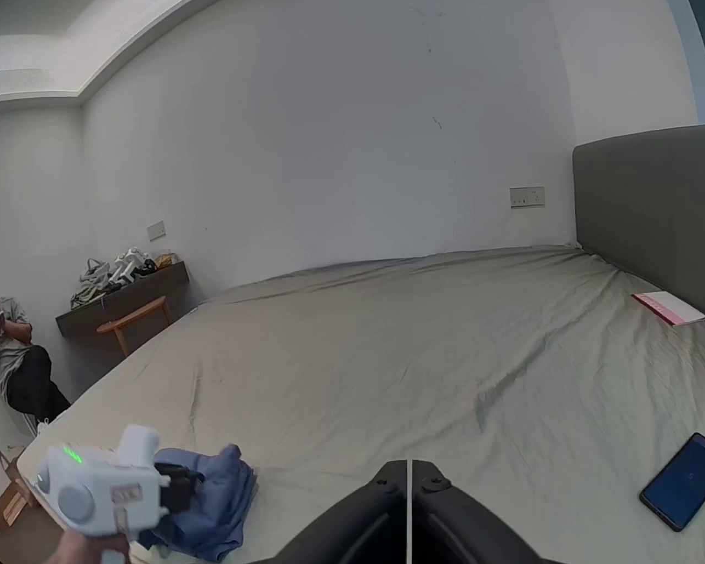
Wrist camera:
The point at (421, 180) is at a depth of 1.417 m.
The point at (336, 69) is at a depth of 1.351 m.
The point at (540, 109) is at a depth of 1.171 m.
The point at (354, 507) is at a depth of 0.069 m.
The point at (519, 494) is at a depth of 0.260 m.
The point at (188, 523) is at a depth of 0.264 m.
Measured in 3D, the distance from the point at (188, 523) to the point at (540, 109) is 1.793 m.
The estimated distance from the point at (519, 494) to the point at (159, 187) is 2.243 m.
